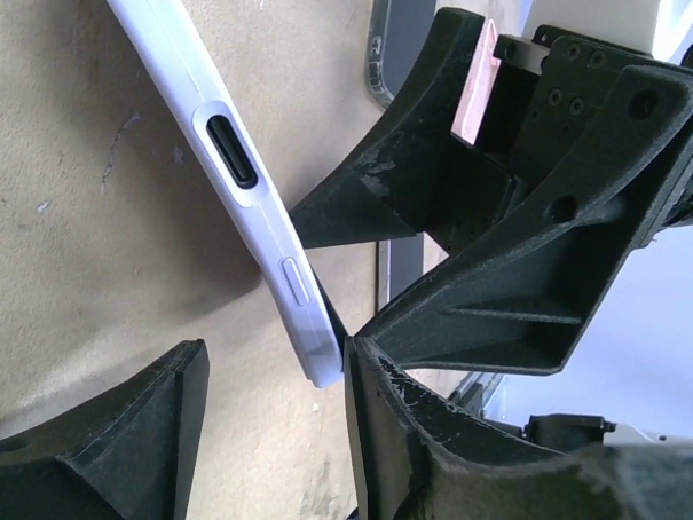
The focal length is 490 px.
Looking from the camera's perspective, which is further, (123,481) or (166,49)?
(166,49)

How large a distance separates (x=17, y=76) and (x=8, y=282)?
0.05 meters

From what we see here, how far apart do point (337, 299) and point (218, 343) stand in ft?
0.33

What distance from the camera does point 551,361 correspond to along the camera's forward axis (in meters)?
0.18

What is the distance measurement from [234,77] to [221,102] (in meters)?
0.09

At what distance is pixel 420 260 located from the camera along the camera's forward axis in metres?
0.38

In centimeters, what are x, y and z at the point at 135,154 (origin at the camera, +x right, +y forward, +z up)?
(-6.8, 15.4, 3.4)

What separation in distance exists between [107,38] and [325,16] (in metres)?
0.14

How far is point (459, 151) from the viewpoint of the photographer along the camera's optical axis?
0.22 metres

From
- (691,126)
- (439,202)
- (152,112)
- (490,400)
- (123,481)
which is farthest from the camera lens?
(490,400)

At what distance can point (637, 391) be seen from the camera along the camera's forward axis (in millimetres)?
703

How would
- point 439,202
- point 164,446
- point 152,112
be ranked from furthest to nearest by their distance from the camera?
point 439,202, point 152,112, point 164,446

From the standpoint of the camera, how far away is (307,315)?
144 millimetres

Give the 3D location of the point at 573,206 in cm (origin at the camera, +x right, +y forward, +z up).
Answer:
(6.5, 14.7, 1.5)

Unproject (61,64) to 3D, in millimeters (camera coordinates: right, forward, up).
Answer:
(-79, 129, 54)

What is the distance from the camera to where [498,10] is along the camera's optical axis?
0.56m

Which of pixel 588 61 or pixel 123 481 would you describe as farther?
pixel 588 61

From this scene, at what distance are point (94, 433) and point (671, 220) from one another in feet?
0.77

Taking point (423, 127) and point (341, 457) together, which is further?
point (341, 457)

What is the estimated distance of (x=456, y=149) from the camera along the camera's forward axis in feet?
0.73

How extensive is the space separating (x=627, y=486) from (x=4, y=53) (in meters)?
0.15

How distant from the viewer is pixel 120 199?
0.493 feet

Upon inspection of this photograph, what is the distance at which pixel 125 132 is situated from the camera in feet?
0.49
